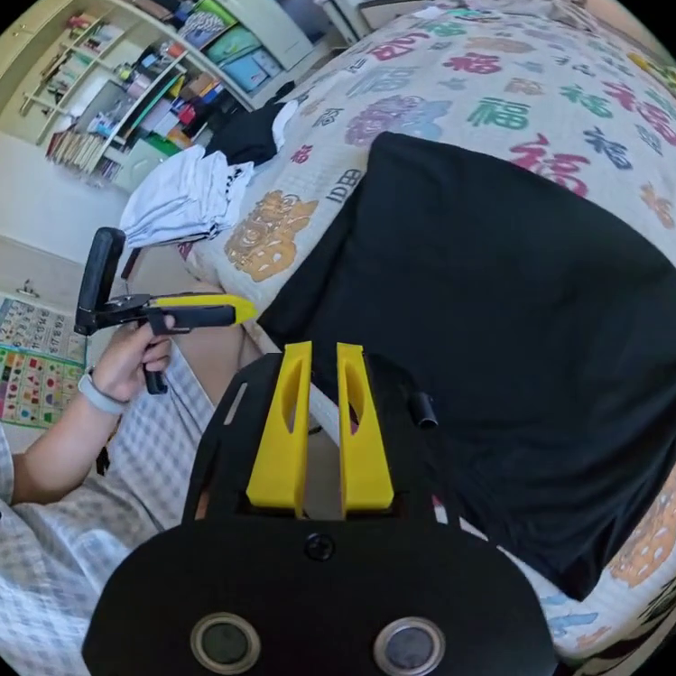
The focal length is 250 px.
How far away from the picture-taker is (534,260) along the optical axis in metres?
0.19

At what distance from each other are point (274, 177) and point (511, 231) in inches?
16.37

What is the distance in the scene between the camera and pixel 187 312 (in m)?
0.22

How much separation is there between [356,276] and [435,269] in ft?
0.27

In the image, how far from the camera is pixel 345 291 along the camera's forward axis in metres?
0.27

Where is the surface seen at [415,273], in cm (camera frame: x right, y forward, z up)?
(7.7, 24.1, 6.4)

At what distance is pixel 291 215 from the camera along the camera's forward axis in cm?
37.0

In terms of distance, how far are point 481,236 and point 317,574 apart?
270mm

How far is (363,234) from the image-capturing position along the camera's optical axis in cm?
27.6

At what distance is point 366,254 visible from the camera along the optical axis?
0.27m

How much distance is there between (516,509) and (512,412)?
87mm

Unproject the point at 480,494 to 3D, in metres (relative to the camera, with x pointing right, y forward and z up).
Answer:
(0.127, 0.175, -0.133)

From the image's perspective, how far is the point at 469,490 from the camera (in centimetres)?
18.0

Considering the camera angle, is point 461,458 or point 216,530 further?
point 461,458

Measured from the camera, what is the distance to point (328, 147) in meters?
0.37

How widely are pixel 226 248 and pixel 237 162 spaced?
0.23m

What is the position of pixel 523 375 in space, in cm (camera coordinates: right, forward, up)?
(15.4, 17.6, -2.8)

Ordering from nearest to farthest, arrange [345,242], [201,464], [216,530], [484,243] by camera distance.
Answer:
[216,530]
[201,464]
[484,243]
[345,242]

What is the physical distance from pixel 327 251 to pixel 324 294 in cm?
5.9

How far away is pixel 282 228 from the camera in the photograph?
371 millimetres

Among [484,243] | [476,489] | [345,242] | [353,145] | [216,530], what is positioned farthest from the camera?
[353,145]

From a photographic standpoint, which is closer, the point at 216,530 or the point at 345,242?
the point at 216,530
